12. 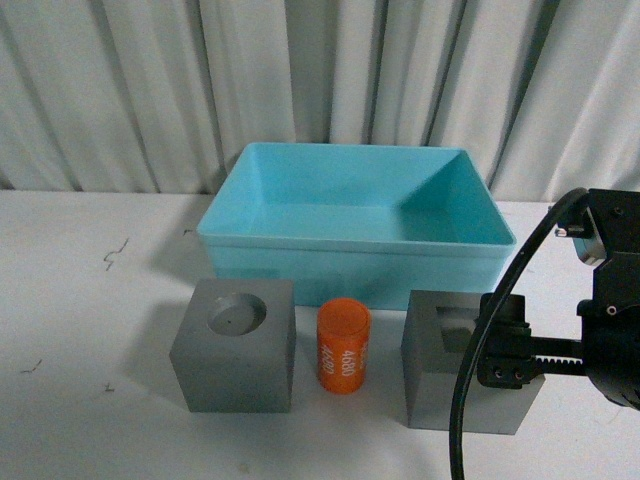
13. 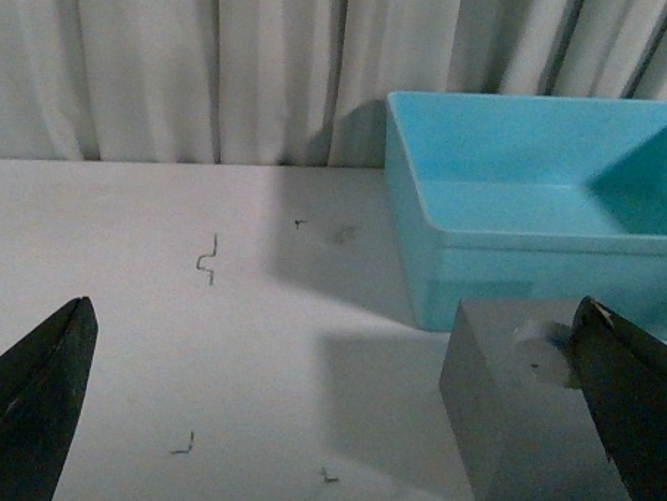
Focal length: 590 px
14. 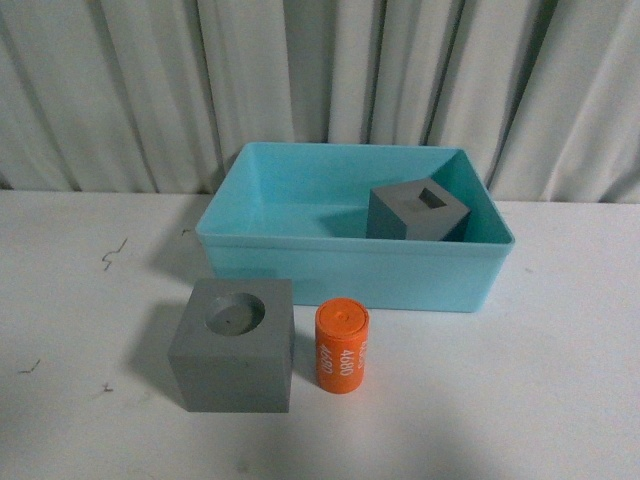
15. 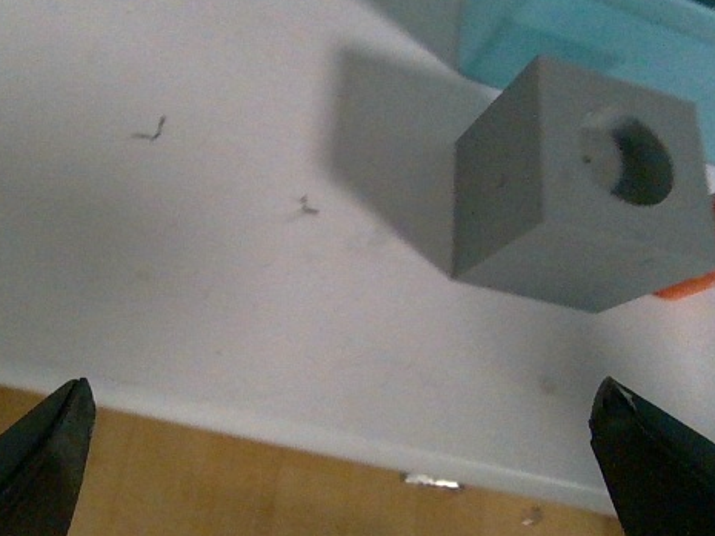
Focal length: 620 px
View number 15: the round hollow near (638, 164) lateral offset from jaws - 166 millimetres to the right.
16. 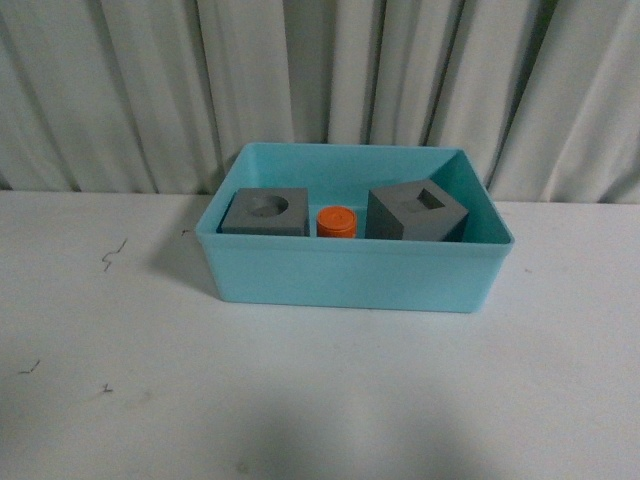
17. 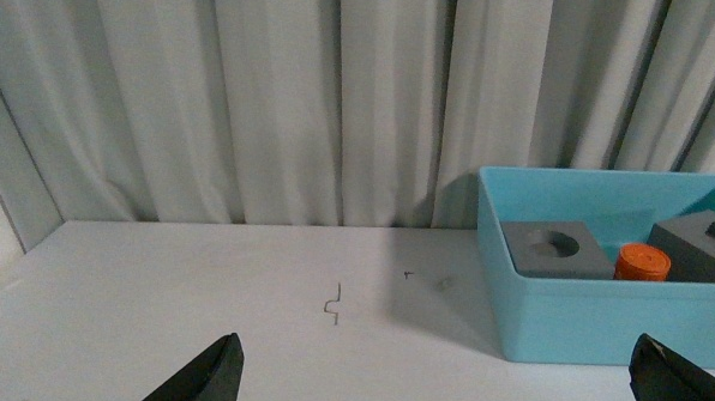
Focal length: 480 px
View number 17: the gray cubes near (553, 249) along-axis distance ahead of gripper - 340 millimetres.
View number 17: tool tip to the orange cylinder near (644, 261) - 422 millimetres.
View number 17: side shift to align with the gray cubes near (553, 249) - 165 millimetres to the right.
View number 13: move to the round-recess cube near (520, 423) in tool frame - 115 millimetres to the right, 177 millimetres down, 110 millimetres forward.
